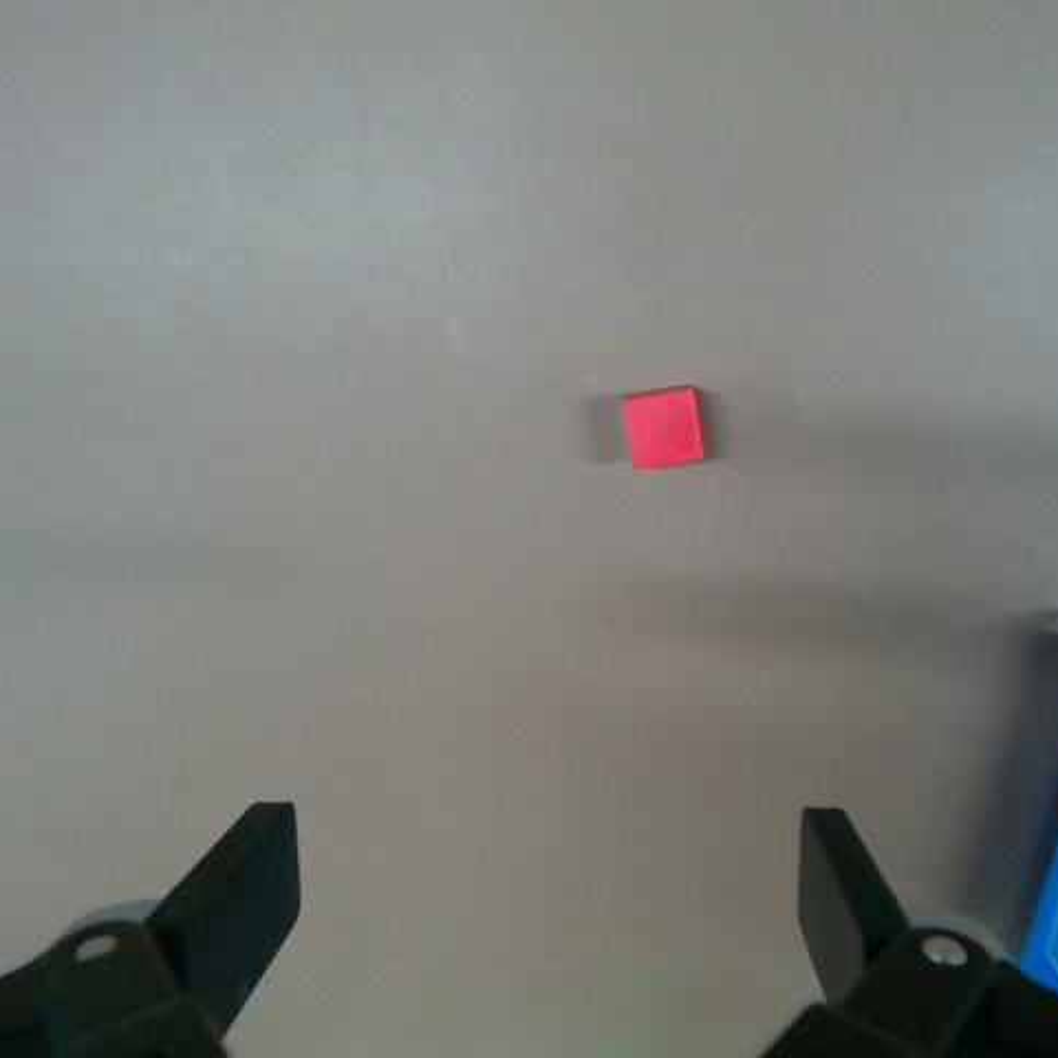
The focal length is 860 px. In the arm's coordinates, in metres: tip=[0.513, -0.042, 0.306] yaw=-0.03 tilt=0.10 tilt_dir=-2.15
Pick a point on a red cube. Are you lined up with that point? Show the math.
Red cube: at (664, 417)
Spot straight below the gripper: (616, 553)
Error right in the picture ~ 0.026 m
Error up in the picture ~ 0.074 m
Picture right, in the arm's axes = (cos(yaw), sin(yaw)) = (cos(-0.03), sin(-0.03)) = (1.000, -0.030)
Picture up, in the arm's axes = (-sin(yaw), cos(yaw)) = (0.030, 1.000)
Move = error right * picture right + error up * picture up = 0.026 * (1.000, -0.030) + 0.074 * (0.030, 1.000) = (0.028, 0.073) m
Target = tip + move = (0.513, -0.042) + (0.028, 0.073) = (0.541, 0.031) m
Length of the move = sqrt(0.028**2 + 0.073**2) = 0.078 m
Lined up (within 0.02 m)? 0.078 >= 0.02, so no
